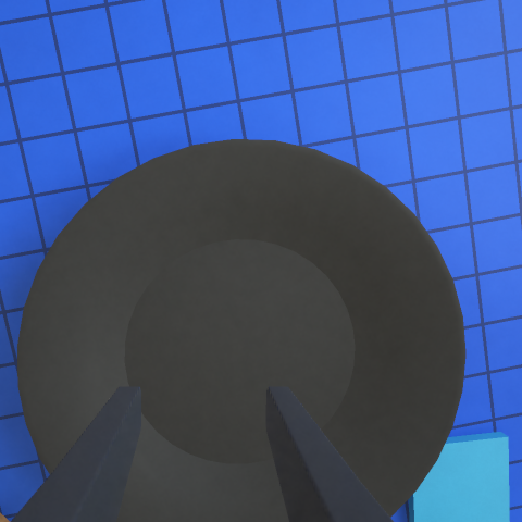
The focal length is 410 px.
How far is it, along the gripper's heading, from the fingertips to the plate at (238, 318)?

86 mm

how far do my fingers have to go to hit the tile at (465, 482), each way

Right: 133 mm; down: 83 mm; forward: 88 mm

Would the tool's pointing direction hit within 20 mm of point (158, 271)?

Nope

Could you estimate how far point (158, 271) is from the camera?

191 mm

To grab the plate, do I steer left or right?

Right

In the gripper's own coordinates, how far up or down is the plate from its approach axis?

Up: 3 mm

